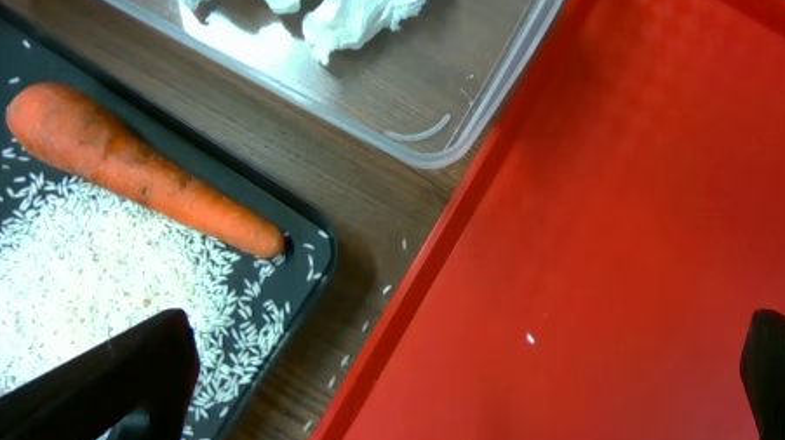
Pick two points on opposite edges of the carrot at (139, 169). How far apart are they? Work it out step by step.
Real span ≈ 15.0 cm
Endpoints: (14, 100), (283, 250)
Apparent span = sqrt((283 - 14)^2 + (250 - 100)^2) = 308 px
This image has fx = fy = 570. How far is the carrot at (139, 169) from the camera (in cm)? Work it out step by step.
Depth = focal length * real span / apparent span = 570 * 15.0 / 308 = 27.8 cm
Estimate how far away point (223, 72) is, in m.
0.324
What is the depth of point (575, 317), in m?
0.308
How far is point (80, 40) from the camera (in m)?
0.321
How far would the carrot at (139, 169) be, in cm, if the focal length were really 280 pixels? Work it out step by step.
Depth = focal length * real span / apparent span = 280 * 15.0 / 308 = 13.6 cm
